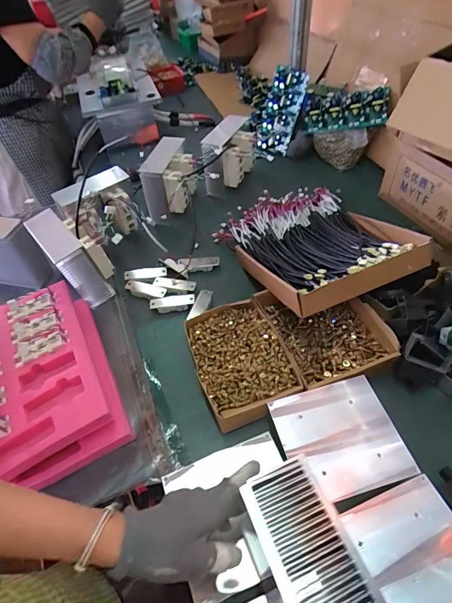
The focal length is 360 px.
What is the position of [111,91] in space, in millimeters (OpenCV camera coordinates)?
(-321, -591, 1021)

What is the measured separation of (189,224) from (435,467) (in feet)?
2.186

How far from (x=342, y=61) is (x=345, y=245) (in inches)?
27.92

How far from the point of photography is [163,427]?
584 millimetres

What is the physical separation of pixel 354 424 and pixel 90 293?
548mm

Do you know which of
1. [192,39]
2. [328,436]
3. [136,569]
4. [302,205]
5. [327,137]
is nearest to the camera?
[136,569]

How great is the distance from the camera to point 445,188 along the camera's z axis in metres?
0.733

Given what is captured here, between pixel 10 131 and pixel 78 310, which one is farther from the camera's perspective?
pixel 10 131

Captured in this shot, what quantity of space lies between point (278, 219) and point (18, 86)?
33.44 inches

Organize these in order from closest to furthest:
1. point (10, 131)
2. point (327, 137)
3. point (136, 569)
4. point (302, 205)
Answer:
point (136, 569), point (302, 205), point (327, 137), point (10, 131)

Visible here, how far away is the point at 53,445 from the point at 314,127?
96.9cm

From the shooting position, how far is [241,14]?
1.286 metres

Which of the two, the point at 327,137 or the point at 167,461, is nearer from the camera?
the point at 167,461

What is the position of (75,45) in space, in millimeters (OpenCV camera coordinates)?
(-395, -670, 951)

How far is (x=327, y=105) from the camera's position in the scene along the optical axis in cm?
98.2

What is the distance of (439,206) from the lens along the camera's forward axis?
753 mm

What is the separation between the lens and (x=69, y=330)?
635 mm

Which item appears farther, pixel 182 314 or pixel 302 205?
pixel 302 205

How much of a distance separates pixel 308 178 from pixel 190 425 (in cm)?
76.2

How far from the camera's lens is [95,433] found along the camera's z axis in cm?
54.5

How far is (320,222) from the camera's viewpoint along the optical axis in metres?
0.775

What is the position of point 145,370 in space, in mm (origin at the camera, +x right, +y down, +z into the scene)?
(-144, 124, 655)

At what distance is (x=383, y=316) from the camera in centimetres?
64.9
